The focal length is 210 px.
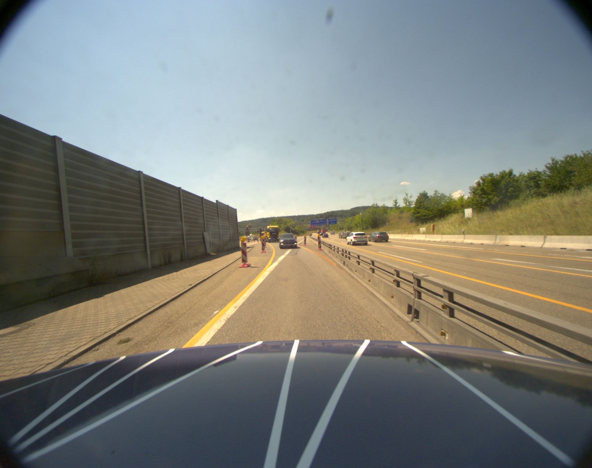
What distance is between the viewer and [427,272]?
8.32 m

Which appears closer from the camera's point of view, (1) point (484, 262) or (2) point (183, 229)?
(1) point (484, 262)

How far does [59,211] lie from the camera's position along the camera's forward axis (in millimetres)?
7267

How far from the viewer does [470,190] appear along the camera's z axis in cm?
2773

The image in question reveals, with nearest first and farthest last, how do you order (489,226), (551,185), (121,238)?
(121,238), (489,226), (551,185)

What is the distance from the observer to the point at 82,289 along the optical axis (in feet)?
23.8

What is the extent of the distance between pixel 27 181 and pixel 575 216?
30.9 m

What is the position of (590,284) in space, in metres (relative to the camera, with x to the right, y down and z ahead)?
(8.25, 1.35, 5.84)

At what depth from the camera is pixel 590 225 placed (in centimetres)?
1324

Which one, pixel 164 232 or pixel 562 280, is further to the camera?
pixel 164 232

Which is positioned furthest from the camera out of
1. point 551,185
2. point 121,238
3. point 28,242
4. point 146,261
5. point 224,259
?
point 551,185

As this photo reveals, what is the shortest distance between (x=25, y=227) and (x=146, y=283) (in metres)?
3.66

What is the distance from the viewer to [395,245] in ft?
76.7

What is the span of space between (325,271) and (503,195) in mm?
27876

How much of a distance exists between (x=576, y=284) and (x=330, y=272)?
7190 mm

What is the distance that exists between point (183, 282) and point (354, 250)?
15.2 metres

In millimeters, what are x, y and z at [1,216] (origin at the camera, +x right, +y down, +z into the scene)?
(-8264, -546, 5813)

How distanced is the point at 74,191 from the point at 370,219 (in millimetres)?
75469

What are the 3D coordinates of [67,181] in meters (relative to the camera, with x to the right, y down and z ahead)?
(-8.44, -2.03, 7.65)

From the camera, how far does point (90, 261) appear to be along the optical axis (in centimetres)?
818

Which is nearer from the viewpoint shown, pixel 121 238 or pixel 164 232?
pixel 121 238

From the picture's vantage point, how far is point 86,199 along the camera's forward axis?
27.3 feet

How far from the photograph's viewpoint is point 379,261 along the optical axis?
38.8 feet
